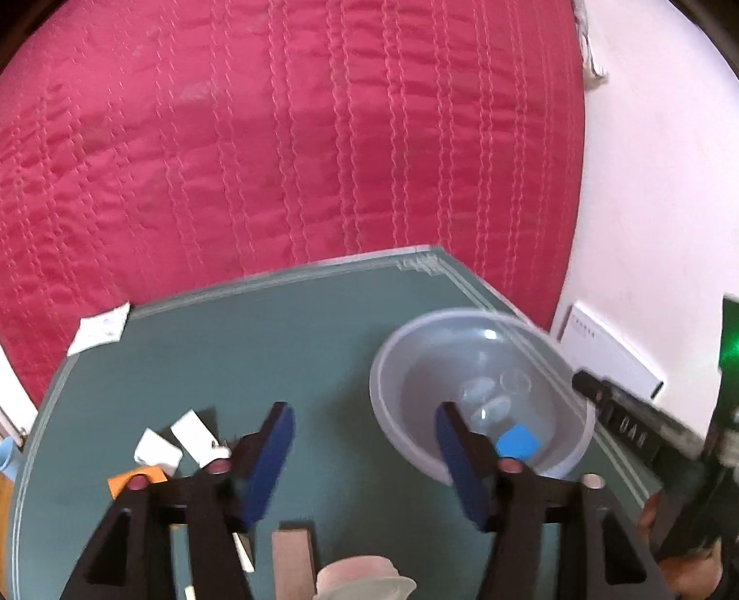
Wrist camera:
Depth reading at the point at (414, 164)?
53.2 centimeters
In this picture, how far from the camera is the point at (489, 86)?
48.7 centimeters
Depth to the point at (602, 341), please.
70.2 centimeters
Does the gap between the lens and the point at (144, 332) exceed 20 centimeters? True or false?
true
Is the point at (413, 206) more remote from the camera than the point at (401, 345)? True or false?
true
